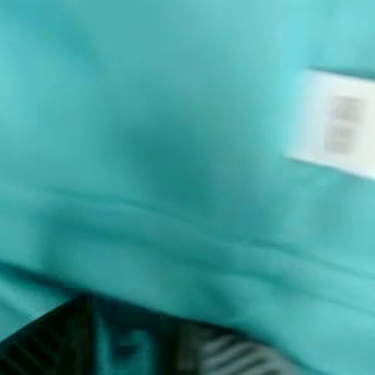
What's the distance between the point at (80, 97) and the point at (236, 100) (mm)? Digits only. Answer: 32
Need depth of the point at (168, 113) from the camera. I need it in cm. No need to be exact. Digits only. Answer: 12
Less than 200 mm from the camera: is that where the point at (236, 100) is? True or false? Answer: true
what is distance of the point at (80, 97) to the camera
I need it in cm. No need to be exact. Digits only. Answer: 12
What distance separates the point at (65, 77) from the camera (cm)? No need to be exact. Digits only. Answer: 12
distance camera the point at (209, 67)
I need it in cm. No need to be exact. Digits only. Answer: 11
